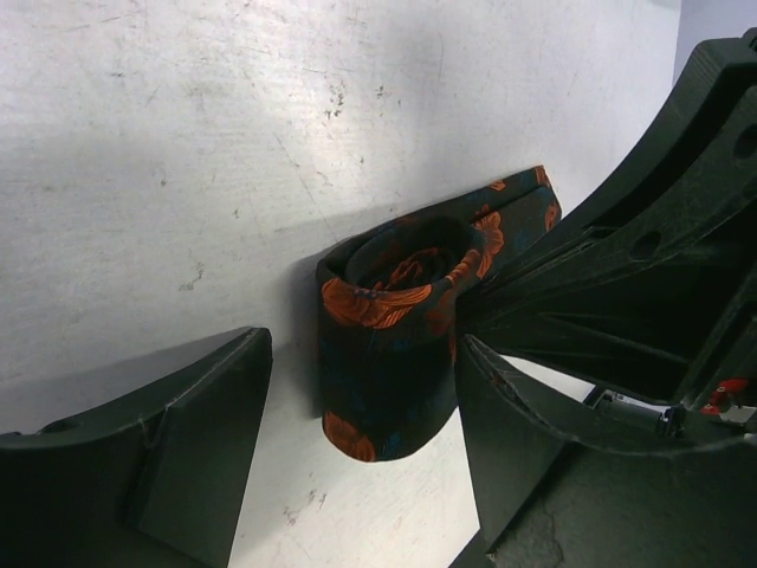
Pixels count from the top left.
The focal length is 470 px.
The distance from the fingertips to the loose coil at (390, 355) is 0.5 in.
